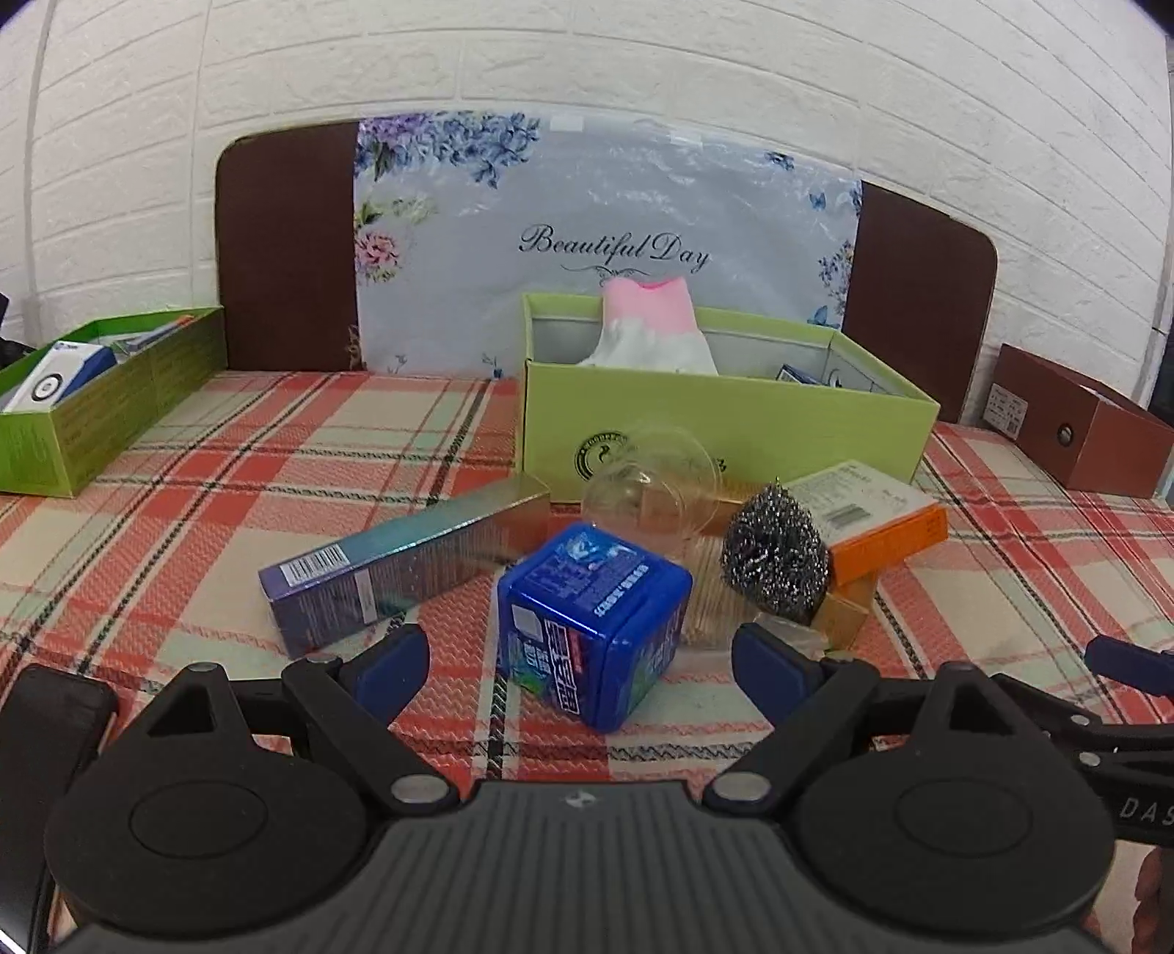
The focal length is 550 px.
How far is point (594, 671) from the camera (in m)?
0.176
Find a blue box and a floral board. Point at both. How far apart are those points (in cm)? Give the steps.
Blue box: at (593, 624), depth ≈ 17.2 cm
Floral board: at (608, 243), depth ≈ 44.5 cm
Difference in the image plane ≈ 26.5 cm
Depth difference = 44.5 - 17.2 = 27.3 cm
Distance = sqrt(difference in the image plane^2 + depth difference^2) = sqrt(26.5^2 + 27.3^2) = 38.0 cm
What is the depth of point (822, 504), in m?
0.270
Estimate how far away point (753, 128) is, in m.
0.407
